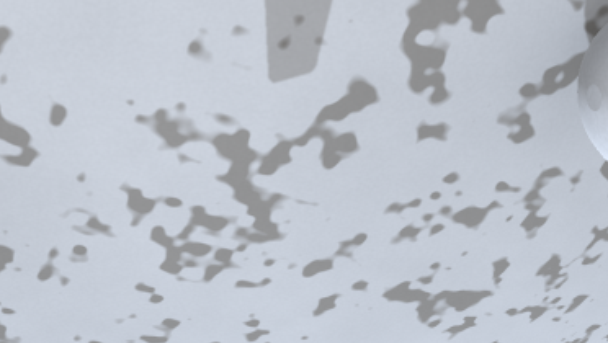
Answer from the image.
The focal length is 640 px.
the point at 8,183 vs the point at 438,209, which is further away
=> point at 438,209
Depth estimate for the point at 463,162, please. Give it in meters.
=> 0.126
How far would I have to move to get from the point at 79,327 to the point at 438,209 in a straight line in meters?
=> 0.086
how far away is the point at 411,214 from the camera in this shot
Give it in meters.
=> 0.134
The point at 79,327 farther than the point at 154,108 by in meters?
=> 0.038
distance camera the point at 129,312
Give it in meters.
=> 0.140
